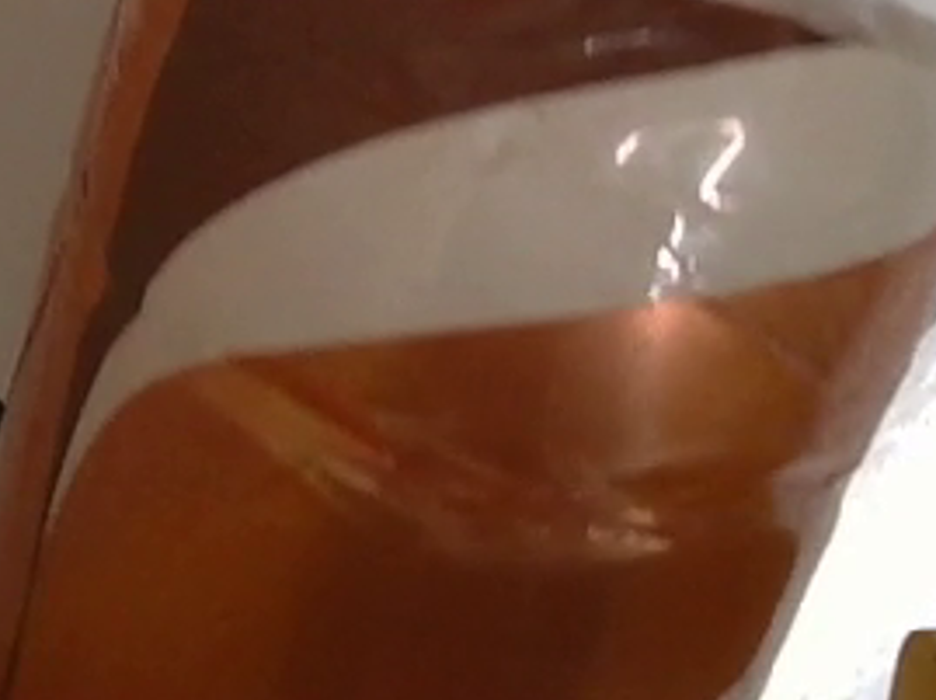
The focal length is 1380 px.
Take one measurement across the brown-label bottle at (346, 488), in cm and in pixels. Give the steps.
Actual size ~ 5.0 cm
Endpoints: (10, 398), (787, 608)
Apparent size = sqrt((787 - 10)**2 + (608 - 398)**2) = 805 px
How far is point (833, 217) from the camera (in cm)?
7.3
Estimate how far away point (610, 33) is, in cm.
7.0
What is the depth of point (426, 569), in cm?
7.4
